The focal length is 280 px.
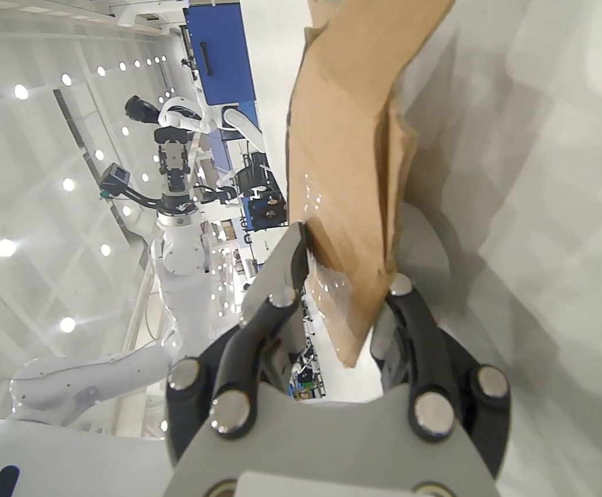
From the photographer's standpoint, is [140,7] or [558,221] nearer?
[558,221]

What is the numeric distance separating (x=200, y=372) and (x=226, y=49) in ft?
5.13

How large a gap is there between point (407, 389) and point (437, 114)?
85mm

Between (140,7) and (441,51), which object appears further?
(140,7)

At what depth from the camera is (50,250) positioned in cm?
432.9

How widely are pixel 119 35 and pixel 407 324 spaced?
321.43 inches

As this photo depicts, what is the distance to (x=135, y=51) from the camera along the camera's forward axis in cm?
588.3

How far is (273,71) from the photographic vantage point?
34.7cm

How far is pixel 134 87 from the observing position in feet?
20.01

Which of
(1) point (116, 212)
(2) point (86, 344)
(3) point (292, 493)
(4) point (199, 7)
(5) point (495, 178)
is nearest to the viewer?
(3) point (292, 493)

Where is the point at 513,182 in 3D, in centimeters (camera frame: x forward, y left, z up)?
(6.7, -5.7, 1.7)

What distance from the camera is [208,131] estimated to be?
2.41m

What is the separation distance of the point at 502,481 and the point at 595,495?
4.3cm

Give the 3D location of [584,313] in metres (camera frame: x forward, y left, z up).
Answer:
(0.058, -0.066, -0.016)

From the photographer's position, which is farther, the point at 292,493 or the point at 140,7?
the point at 140,7

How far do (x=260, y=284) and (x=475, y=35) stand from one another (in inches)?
3.91

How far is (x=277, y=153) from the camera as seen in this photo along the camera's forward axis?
461 millimetres

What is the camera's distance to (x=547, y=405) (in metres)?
0.07

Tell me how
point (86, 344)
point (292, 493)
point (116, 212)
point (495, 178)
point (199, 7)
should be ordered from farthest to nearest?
point (116, 212), point (86, 344), point (199, 7), point (495, 178), point (292, 493)

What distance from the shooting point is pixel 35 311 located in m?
4.02

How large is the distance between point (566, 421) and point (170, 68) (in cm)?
781.0

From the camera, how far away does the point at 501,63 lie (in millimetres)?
61

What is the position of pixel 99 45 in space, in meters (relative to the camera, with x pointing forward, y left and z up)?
(5.385, 4.127, 4.095)
